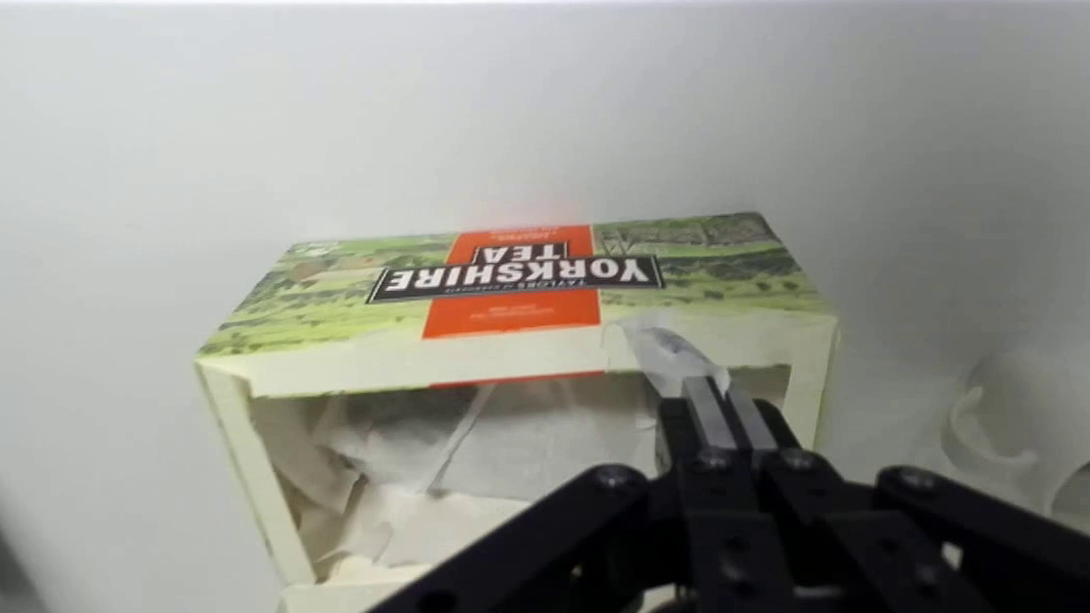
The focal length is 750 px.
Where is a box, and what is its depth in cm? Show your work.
Position in the image: (387, 323)
Edge pixels: (238, 474), (784, 247)
Size in pixels = sqrt((784 - 238)**2 + (474 - 247)**2) = 591 px
Real size ~ 25.1 cm
Distance from the camera = focal length * real size / size in pixels = 750 * 25.1 / 591 = 31.9 cm
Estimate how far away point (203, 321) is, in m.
0.406
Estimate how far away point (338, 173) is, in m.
0.368
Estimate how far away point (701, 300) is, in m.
0.292
